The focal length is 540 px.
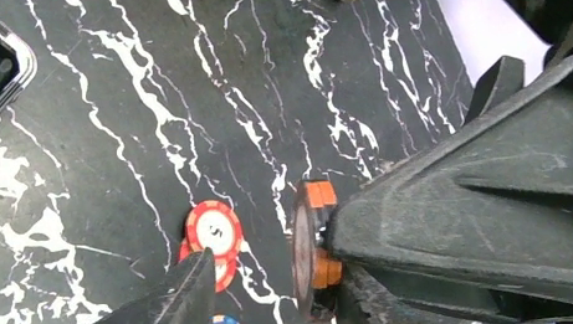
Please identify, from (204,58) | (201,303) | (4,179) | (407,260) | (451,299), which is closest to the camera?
(201,303)

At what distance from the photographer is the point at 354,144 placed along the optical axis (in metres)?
0.444

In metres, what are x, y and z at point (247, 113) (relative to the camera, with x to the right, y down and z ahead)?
(-0.026, -0.033, 0.373)

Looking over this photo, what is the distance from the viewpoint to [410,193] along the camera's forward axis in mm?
131

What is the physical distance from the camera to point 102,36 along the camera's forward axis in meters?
0.312

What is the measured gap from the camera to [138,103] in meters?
0.316

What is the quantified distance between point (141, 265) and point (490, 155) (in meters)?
0.210

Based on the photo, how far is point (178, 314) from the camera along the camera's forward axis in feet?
0.323

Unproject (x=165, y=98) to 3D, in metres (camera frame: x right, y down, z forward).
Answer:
(-0.073, -0.038, 0.330)

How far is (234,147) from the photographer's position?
14.05 inches

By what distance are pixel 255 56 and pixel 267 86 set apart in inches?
0.90

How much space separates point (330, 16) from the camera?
0.464 m

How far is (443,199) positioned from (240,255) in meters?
0.222

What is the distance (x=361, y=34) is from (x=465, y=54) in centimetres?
19.2

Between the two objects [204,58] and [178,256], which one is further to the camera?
[204,58]

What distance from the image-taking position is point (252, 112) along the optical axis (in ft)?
1.232

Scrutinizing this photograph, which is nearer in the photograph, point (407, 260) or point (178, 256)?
point (407, 260)

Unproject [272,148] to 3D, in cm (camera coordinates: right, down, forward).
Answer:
(-1.0, -0.9, 38.1)

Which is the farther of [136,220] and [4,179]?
[136,220]

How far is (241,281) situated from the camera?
33.3cm

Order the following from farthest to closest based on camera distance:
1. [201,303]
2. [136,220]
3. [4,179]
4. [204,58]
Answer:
[204,58] → [136,220] → [4,179] → [201,303]

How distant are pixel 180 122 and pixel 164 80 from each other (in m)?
0.028
